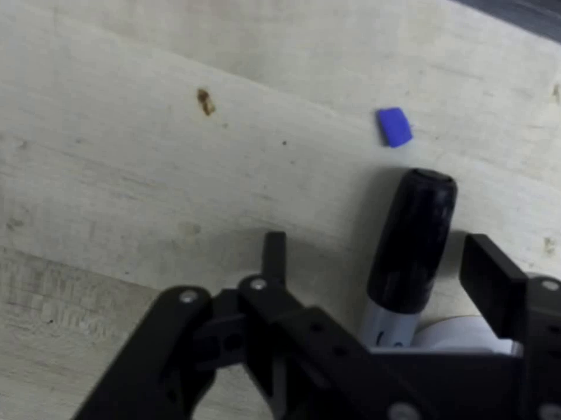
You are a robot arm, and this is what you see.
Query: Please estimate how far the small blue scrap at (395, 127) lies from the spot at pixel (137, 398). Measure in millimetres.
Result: about 114 millimetres
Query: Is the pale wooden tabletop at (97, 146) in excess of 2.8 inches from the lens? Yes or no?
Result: yes
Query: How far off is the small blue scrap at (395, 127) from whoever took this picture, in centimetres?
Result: about 14.7 centimetres
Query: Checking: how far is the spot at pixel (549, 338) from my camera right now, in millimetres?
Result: about 90 millimetres
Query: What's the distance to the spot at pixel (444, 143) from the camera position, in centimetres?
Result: about 15.1 centimetres
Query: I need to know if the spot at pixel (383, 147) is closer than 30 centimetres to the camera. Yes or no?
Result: yes
